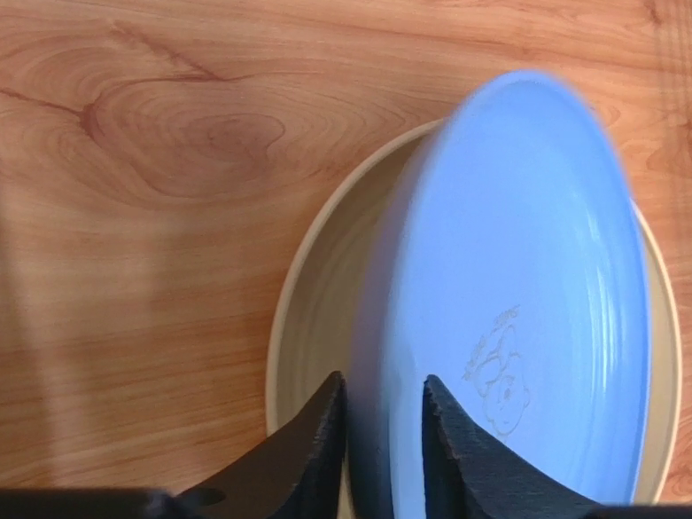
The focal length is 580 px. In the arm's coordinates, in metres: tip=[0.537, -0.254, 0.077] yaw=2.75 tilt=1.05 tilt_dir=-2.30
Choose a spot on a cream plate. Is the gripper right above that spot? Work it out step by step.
Cream plate: pixel (312, 310)
Going straight down, the gripper lands at: (298, 380)
Gap right in the image ≈ 0.001 m
Gap up in the image ≈ 0.024 m
Image right, in the arm's axes = (cos(yaw), sin(yaw)) = (cos(2.75), sin(2.75)) = (-0.924, 0.382)
Image up, in the arm's axes = (-sin(yaw), cos(yaw)) = (-0.382, -0.924)
Move = gap right · image right + gap up · image up = 0.001 · (-0.924, 0.382) + 0.024 · (-0.382, -0.924) = (-0.010, -0.022) m
New position = tip + move = (0.537, -0.254) + (-0.010, -0.022) = (0.527, -0.276) m
Distance to move = √((-0.010)² + (-0.022)²) = 0.024 m
Lined up (within 0.02 m)? 0.024 ≥ 0.02, so no
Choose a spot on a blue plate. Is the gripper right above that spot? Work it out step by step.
Blue plate: pixel (531, 294)
Going straight down, the gripper lands at: (298, 380)
Gap right in the image ≈ 0.076 m
Gap up in the image ≈ 0.031 m
Image right, in the arm's axes = (cos(yaw), sin(yaw)) = (cos(2.75), sin(2.75)) = (-0.924, 0.382)
Image up, in the arm's axes = (-sin(yaw), cos(yaw)) = (-0.382, -0.924)
Move = gap right · image right + gap up · image up = 0.076 · (-0.924, 0.382) + 0.031 · (-0.382, -0.924) = (-0.082, 0.000) m
New position = tip + move = (0.537, -0.254) + (-0.082, 0.000) = (0.455, -0.254) m
Distance to move = √((-0.082)² + 0.000²) = 0.082 m
Lined up (within 0.02 m)? 0.082 ≥ 0.02, so no
